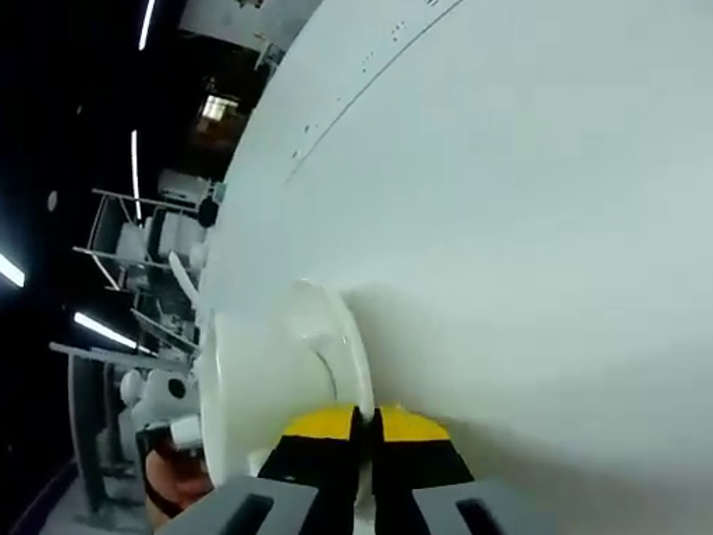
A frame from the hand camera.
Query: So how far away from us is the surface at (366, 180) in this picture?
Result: It's about 20.2 cm away.
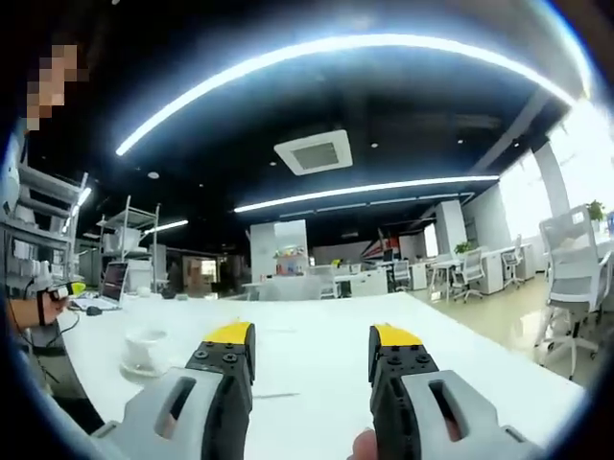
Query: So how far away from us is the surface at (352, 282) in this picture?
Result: It's about 329.9 cm away.
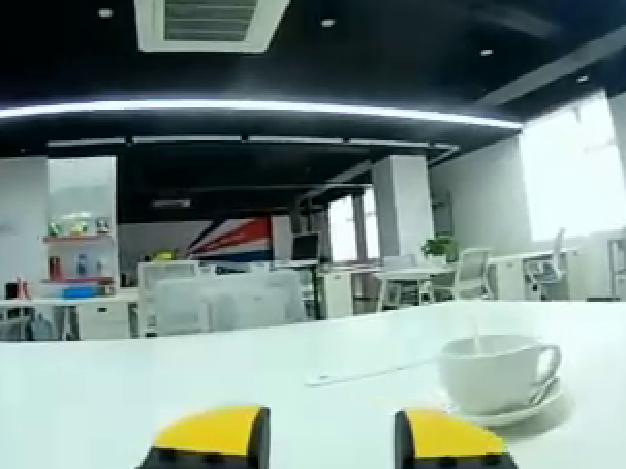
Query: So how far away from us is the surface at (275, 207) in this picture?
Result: It's about 585.7 cm away.
